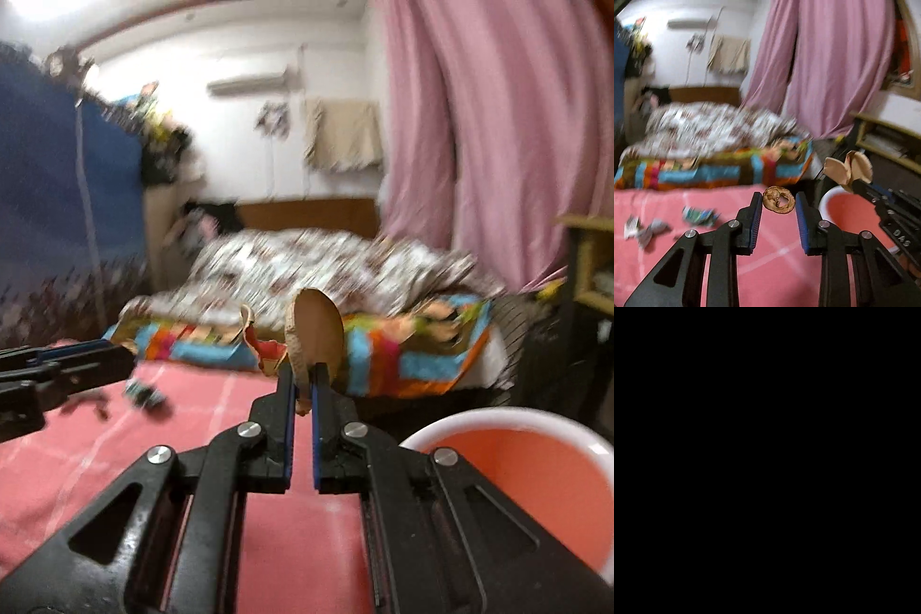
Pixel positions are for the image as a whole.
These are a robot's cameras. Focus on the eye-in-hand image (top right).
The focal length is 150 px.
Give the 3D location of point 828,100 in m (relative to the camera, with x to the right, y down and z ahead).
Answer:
(0.471, -0.415, 1.006)

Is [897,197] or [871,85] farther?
[871,85]

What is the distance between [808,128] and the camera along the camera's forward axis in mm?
1331

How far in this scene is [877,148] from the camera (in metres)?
0.54

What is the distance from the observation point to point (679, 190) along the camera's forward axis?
519 millimetres

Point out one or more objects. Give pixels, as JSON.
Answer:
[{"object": "brown ring-shaped scrap", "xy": [778, 200]}]

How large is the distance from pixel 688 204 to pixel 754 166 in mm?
457

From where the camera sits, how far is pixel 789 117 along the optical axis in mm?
1316

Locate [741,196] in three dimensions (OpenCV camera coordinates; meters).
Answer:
(-0.058, 0.093, 0.300)

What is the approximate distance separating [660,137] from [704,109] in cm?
71.6

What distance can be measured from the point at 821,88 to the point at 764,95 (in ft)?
2.43

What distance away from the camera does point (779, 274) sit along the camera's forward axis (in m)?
0.14

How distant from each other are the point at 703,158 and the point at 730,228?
2.002ft

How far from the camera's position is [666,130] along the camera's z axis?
98.6cm

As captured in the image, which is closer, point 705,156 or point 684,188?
point 684,188

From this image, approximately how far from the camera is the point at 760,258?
6.30 inches

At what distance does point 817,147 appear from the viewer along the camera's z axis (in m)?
0.84

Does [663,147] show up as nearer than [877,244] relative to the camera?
No
